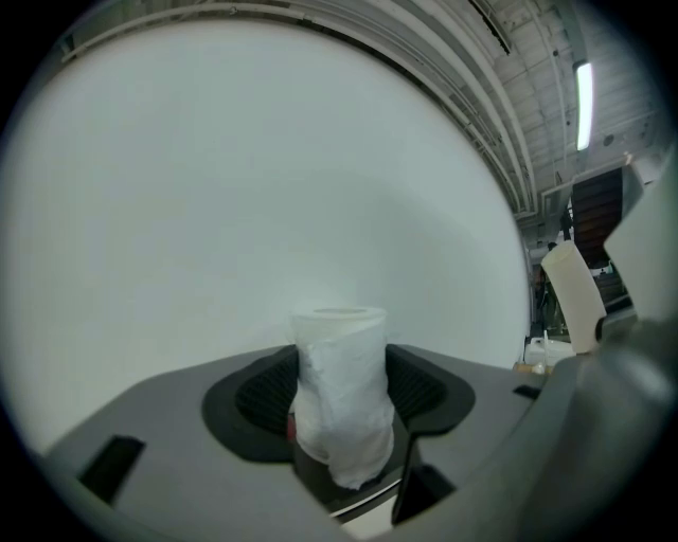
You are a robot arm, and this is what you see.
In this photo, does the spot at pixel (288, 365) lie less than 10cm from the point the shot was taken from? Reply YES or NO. YES
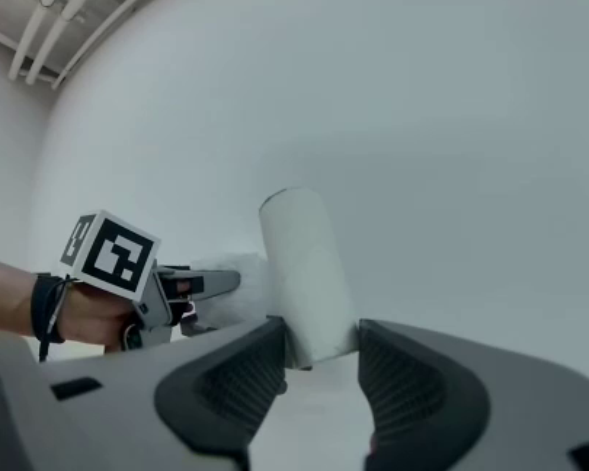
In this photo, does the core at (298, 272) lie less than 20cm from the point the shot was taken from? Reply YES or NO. YES
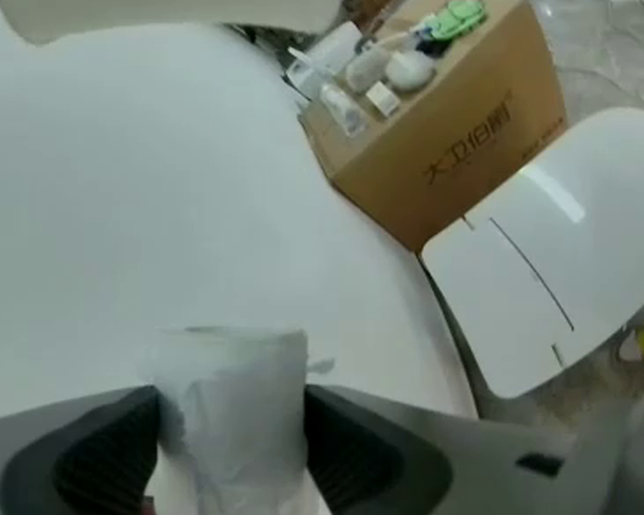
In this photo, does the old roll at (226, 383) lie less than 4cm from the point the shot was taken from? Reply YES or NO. NO
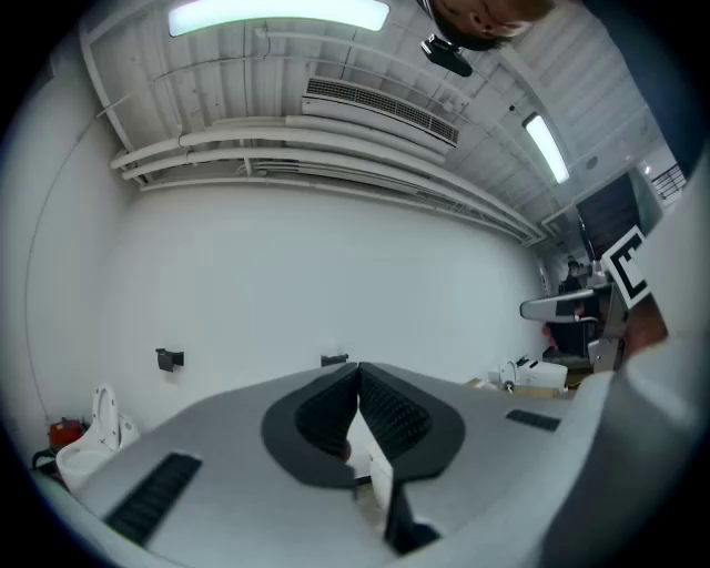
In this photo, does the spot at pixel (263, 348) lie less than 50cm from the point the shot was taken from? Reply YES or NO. NO
